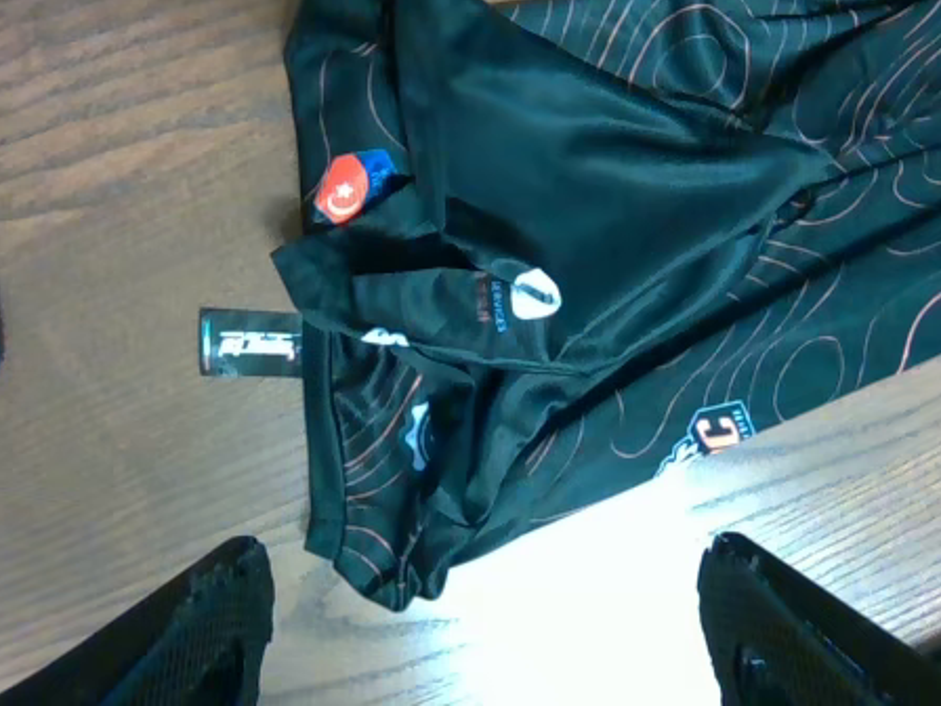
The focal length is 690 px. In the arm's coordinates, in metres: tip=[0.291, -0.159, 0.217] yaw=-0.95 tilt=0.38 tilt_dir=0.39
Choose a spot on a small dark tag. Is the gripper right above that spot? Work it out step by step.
Small dark tag: pixel (246, 339)
Where the gripper would land: (441, 365)
Offset right in the image ≈ -0.088 m
Offset up in the image ≈ 0.009 m
Image right, in the arm's axes = (cos(yaw), sin(yaw)) = (cos(-0.95), sin(-0.95)) = (0.582, -0.813)
Image up, in the arm's axes = (-sin(yaw), cos(yaw)) = (0.813, 0.582)
Move = offset right × image right + offset up × image up = -0.088 × (0.582, -0.813) + 0.009 × (0.813, 0.582) = (-0.044, 0.077) m
Target = tip + move = (0.291, -0.159) + (-0.044, 0.077) = (0.247, -0.082) m
Distance to move = √((-0.044)² + 0.077²) = 0.089 m
Lined up (within 0.02 m)? 0.089 ≥ 0.02, so no
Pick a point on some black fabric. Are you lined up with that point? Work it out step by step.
Black fabric: pixel (803, 150)
Where the gripper would land: (441, 365)
Offset right in the image ≈ 0.157 m
Offset up in the image ≈ 0.096 m
Image right, in the arm's axes = (cos(yaw), sin(yaw)) = (cos(-0.95), sin(-0.95)) = (0.582, -0.813)
Image up, in the arm's axes = (-sin(yaw), cos(yaw)) = (0.813, 0.582)
Move = offset right × image right + offset up × image up = 0.157 × (0.582, -0.813) + 0.096 × (0.813, 0.582) = (0.169, -0.072) m
Target = tip + move = (0.291, -0.159) + (0.169, -0.072) = (0.460, -0.231) m
Distance to move = √(0.169² + (-0.072)²) = 0.184 m
Lined up (within 0.02 m)? 0.184 ≥ 0.02, so no
